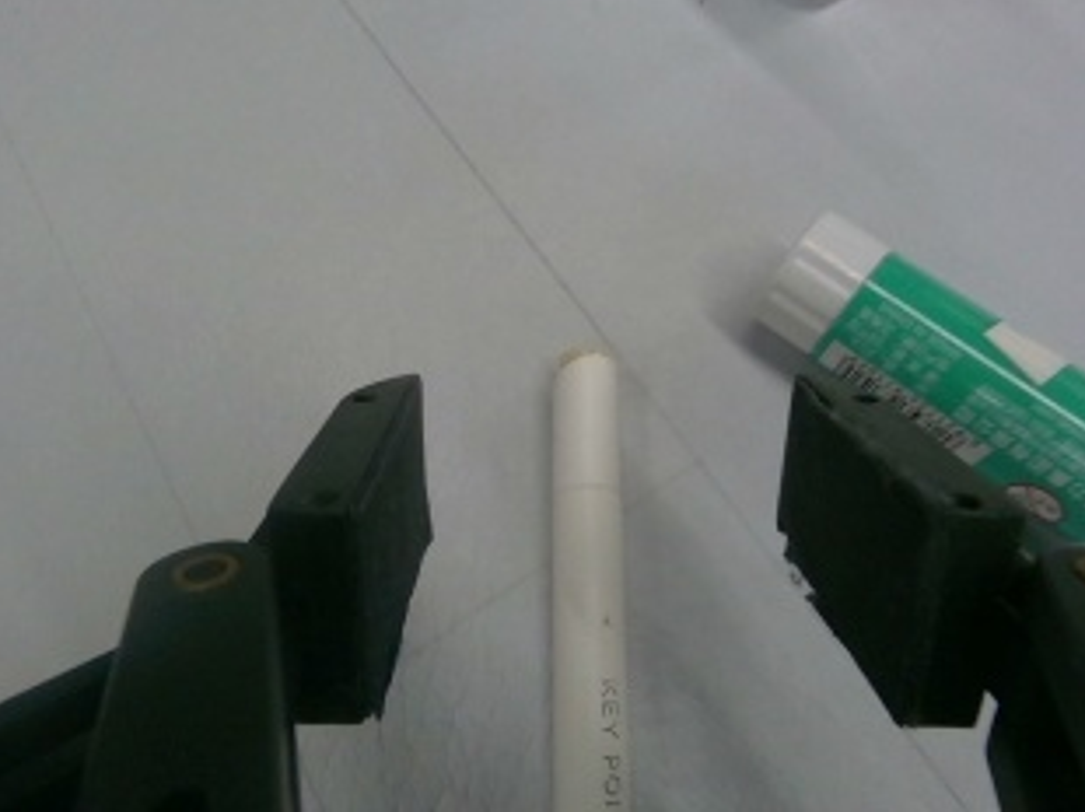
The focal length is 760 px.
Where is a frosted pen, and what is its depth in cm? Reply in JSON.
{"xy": [586, 617], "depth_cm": 13.1}
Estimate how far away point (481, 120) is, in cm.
18.4
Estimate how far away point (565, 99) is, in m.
0.185
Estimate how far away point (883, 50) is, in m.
0.186
